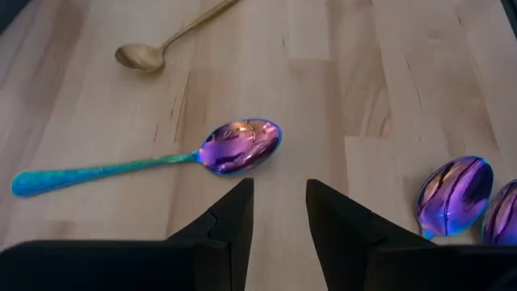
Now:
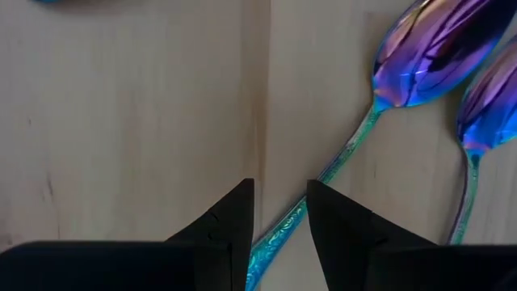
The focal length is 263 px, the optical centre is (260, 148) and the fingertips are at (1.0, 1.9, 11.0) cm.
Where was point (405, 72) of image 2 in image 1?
[440, 213]
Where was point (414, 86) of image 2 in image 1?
[447, 221]
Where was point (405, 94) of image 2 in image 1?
[443, 228]
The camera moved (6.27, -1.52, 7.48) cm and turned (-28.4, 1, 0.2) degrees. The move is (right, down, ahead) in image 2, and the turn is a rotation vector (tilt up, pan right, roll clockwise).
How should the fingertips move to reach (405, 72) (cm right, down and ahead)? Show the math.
Same point in image 1: (440, 213)
Lens distortion: small
With the camera's turn undone = (440, 213) rotated by (28.4, -1, -0.2) degrees = (434, 79)
Parallax in x = 434 - 405 = 29 px
Pixels from centre = 434 - 260 = 174 px
Depth = (focal length * move right - pixels from centre * move ahead) / parallax = (263 * 6.27 - 174 * 7.48) / 29 = (1649.01 - 1301.52) / 29 = 347.49 / 29 = 12.0 cm
Right of the camera = (x - centre x) * depth / focal length = (405 - 260) * 12.0 / 263 = 6.6 cm
Down from the camera = (y - centre y) * depth / focal length = (72 - 148) * 12.0 / 263 = -3.5 cm
From the fingertips = (right, down, depth) - fingertips = (6.6, -3.5, 12.0) - (1.0, 1.9, 11.0) = (5.6, -5.4, 1.0) cm
Between the fingers? no
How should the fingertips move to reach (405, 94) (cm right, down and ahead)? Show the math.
Same point in image 1: (443, 228)
Lens distortion: small, but the point shifts too little to triangulate reliably
Depth: about 11.9 cm
Right of the camera = (x - centre x) * depth / focal length = (405 - 260) * 11.9 / 263 = 6.6 cm
Down from the camera = (y - centre y) * depth / focal length = (94 - 148) * 11.9 / 263 = -2.4 cm
From the fingertips = (right, down, depth) - fingertips = (6.6, -2.4, 11.9) - (1.0, 1.9, 11.0) = (5.6, -4.3, 0.9) cm
Between the fingers? no
